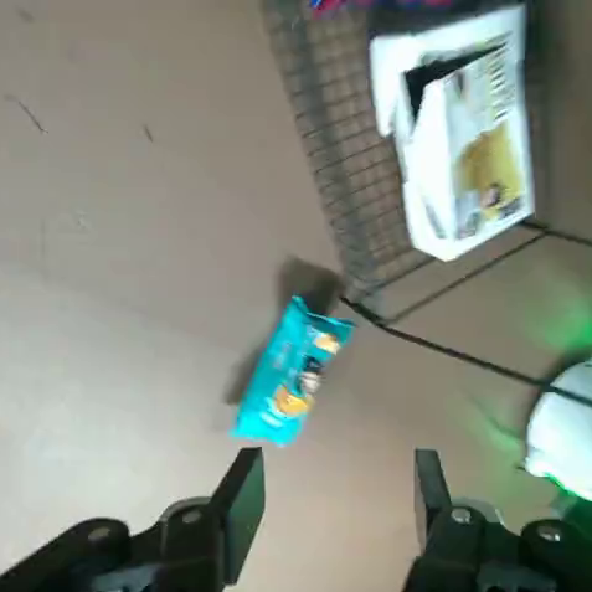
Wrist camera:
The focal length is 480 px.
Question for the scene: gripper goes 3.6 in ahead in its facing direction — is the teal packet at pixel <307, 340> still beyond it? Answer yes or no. Yes
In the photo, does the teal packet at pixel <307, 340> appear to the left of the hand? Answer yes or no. Yes
